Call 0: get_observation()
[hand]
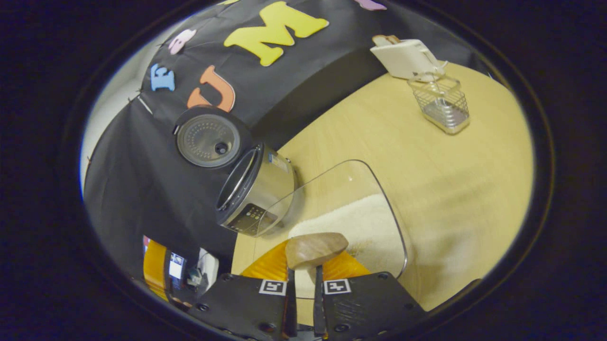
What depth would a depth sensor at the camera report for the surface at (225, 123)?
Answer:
37.0 cm
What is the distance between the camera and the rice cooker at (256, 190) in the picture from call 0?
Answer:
32.2 cm
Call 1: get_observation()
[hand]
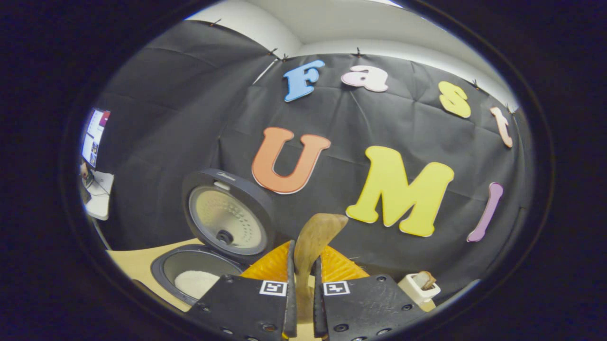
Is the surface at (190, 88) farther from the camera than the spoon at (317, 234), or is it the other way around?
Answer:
the surface at (190, 88)
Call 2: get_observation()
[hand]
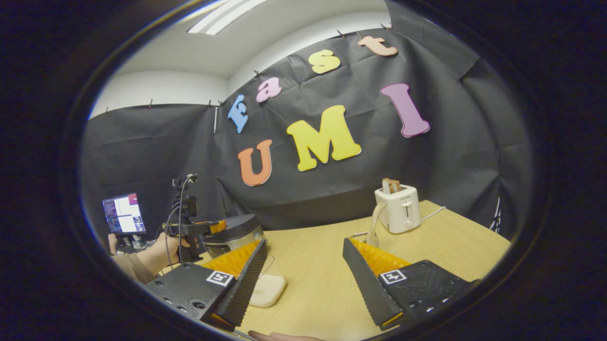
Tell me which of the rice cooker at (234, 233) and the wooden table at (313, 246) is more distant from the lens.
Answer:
the wooden table
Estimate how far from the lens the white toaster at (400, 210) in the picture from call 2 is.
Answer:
43.1 cm
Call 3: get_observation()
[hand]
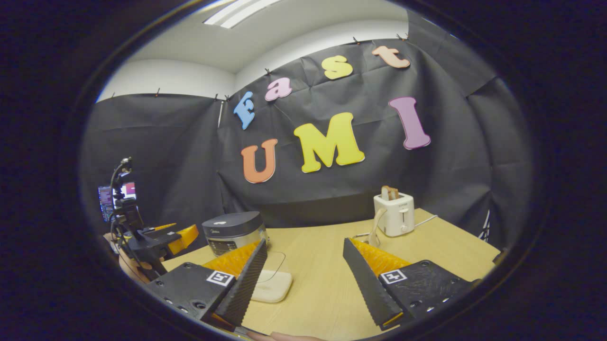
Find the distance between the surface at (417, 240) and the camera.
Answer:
40.0 cm
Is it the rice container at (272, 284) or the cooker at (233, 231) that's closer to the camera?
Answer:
the rice container
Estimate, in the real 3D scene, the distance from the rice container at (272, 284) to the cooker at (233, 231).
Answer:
23.9 cm
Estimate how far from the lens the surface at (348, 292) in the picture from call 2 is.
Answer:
25.2 cm
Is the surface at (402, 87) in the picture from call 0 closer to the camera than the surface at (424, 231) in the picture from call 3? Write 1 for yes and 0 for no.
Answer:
1
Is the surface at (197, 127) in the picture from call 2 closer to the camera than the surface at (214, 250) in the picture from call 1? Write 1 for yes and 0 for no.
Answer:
0
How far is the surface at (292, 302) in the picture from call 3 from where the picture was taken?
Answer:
26.5 cm
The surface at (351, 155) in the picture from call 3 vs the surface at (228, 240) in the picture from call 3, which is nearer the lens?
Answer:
the surface at (228, 240) in the picture from call 3
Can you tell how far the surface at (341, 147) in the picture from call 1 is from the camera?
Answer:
56.4 cm
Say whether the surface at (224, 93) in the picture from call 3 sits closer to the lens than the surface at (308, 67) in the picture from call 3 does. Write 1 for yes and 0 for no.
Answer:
0
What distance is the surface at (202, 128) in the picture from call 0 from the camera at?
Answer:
35.3 cm
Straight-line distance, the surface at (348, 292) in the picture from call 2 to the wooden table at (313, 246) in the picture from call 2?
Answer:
33.5 cm
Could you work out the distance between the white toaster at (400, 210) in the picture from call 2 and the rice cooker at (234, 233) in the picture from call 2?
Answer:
55.4 cm
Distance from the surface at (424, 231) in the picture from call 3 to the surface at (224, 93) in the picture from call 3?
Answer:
203.9 cm
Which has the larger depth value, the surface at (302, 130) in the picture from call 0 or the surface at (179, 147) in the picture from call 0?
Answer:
the surface at (302, 130) in the picture from call 0
